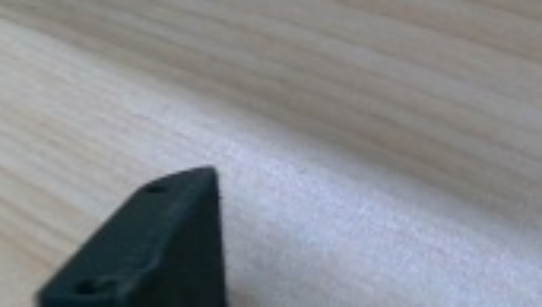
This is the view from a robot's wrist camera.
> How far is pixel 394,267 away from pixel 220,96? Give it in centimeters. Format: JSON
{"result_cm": 5}
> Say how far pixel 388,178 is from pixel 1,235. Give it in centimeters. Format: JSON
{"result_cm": 6}
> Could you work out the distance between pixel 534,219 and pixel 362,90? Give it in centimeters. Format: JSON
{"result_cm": 4}
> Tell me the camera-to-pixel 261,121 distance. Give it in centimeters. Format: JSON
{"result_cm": 13}
